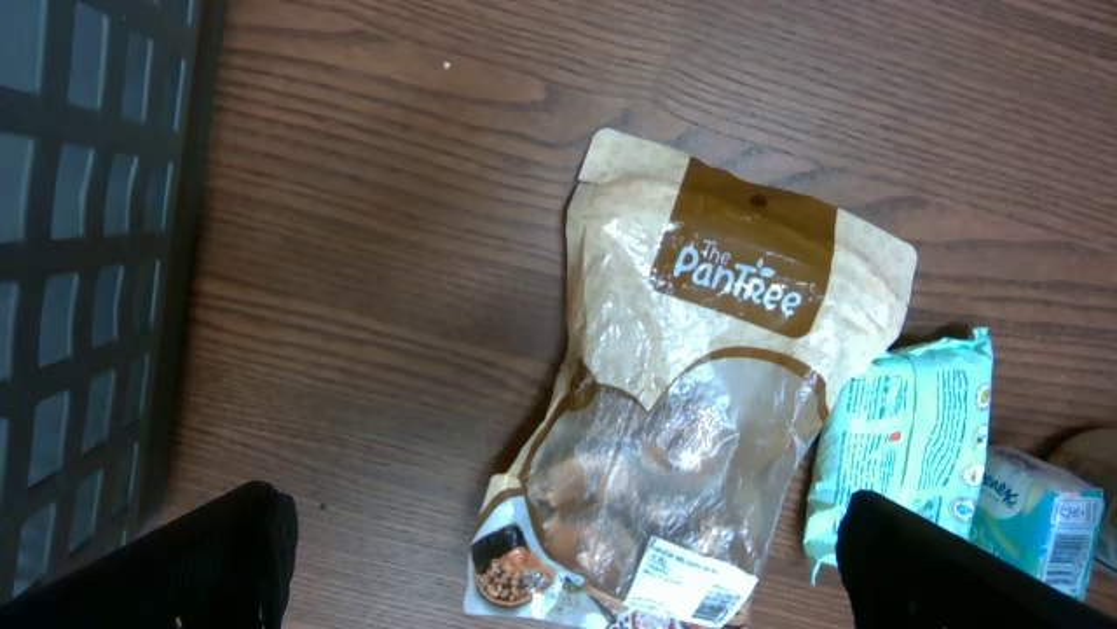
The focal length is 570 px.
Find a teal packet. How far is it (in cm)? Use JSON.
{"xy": [904, 430], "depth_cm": 25.4}
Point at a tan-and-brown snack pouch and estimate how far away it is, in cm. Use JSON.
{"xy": [739, 287], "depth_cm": 23.2}
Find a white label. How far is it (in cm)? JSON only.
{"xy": [692, 587], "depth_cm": 24.8}
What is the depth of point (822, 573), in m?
0.29
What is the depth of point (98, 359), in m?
0.19
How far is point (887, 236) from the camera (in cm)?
24.9
